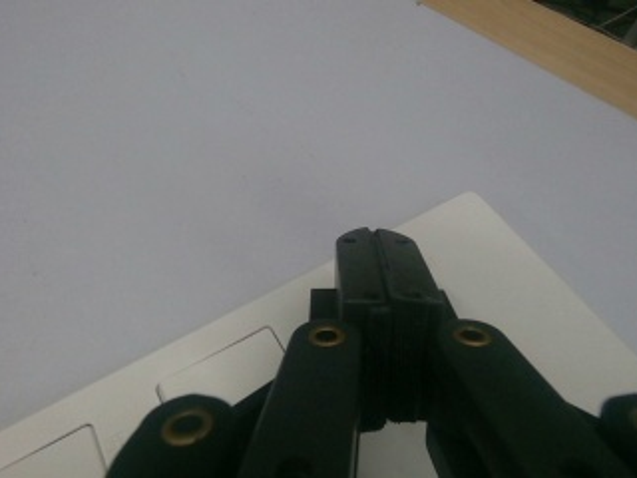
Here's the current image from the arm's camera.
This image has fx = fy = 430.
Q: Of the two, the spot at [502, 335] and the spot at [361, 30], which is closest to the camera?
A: The spot at [502, 335]
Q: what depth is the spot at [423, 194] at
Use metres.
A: 0.171 m
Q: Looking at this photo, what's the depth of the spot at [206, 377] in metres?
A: 0.102 m
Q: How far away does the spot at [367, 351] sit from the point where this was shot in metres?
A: 0.076 m
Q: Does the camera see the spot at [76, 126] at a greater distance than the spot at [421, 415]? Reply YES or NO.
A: YES
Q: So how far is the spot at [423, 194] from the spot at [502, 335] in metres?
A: 0.107 m
